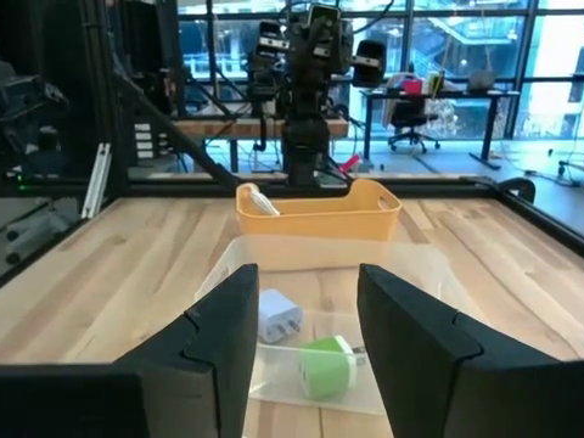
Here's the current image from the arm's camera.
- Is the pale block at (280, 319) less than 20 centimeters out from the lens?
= Nope
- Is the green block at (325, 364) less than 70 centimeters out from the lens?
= Yep
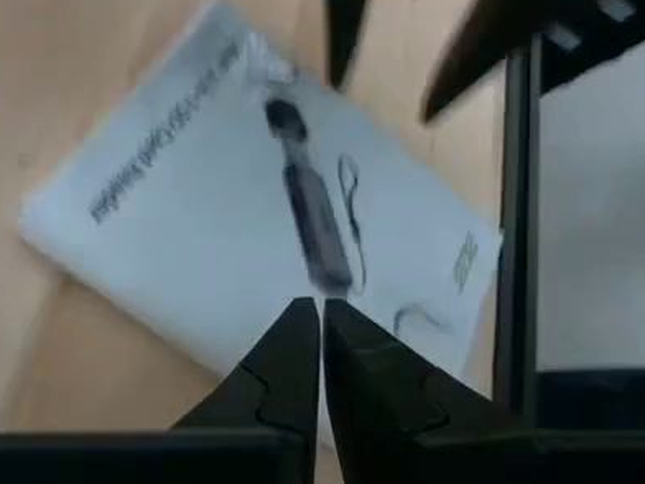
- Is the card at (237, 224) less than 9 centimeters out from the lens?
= Nope
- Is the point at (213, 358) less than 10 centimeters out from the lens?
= Nope
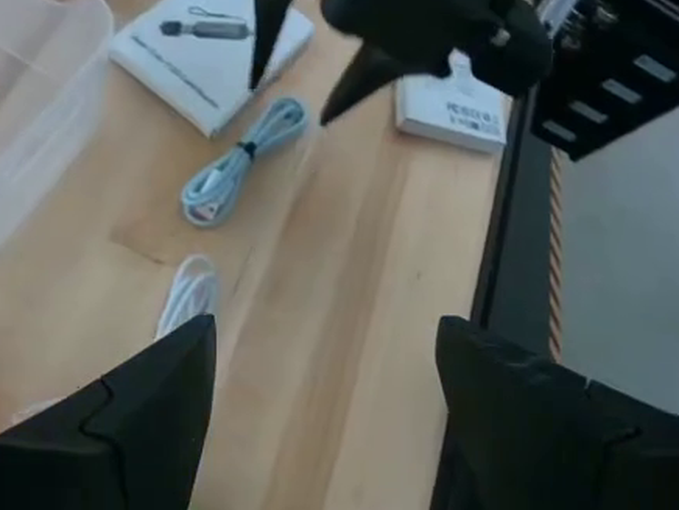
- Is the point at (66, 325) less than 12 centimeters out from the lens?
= Nope
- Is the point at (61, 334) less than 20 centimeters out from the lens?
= Nope
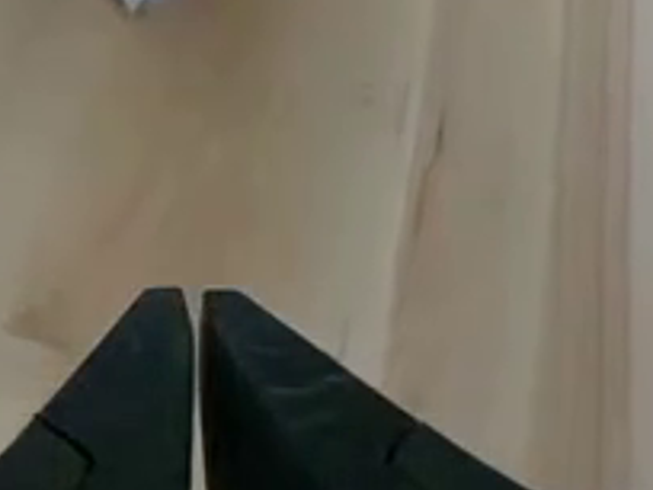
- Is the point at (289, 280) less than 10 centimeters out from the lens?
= Nope
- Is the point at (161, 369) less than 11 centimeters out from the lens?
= Yep
